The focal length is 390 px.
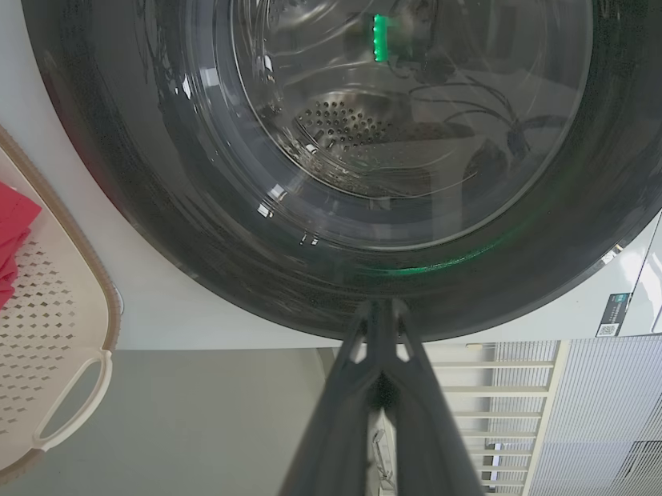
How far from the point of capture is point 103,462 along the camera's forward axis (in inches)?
25.94

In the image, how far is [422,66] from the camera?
0.349 m

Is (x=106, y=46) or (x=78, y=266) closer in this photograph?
(x=106, y=46)

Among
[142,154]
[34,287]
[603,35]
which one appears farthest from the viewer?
[34,287]

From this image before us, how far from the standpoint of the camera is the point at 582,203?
0.319 m

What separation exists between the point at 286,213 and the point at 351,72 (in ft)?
0.489

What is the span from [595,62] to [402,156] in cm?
17.6

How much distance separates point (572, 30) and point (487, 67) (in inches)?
2.70

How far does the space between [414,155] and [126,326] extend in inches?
15.58

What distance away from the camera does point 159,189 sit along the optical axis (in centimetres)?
36.7

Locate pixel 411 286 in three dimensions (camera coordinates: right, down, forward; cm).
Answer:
(8.3, 4.0, 39.2)

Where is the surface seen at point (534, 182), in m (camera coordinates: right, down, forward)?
(0.187, -0.061, 0.345)

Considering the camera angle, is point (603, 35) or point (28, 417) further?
point (28, 417)

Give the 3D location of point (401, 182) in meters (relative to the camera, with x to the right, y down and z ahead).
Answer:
(0.072, -0.066, 0.399)

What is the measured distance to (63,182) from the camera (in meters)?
0.418

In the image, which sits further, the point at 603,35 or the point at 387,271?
the point at 387,271

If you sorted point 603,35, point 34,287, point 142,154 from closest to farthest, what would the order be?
point 603,35
point 142,154
point 34,287

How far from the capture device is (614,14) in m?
0.259

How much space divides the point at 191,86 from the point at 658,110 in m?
0.369

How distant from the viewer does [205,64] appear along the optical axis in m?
0.360

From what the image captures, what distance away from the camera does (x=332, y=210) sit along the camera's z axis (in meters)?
0.420

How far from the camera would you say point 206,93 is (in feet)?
1.205

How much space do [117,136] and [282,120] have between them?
14.2 cm
